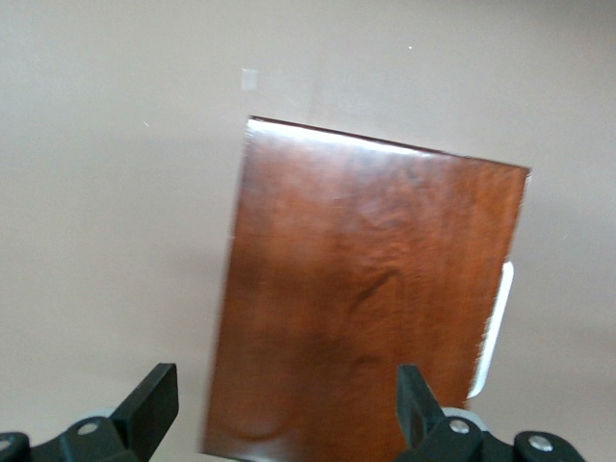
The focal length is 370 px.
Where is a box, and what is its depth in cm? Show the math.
Location: (365, 289)
Endpoints: (225, 284), (486, 326)
Apparent span = √((486 − 225)² + (326 − 284)²) = 264 px
Physical span ≈ 25.1 cm
Depth = focal length × physical span ÷ apparent span = 370 × 25.1 ÷ 264 = 35.2 cm
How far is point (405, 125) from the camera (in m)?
0.533
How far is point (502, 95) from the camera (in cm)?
52.2
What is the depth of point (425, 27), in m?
0.514
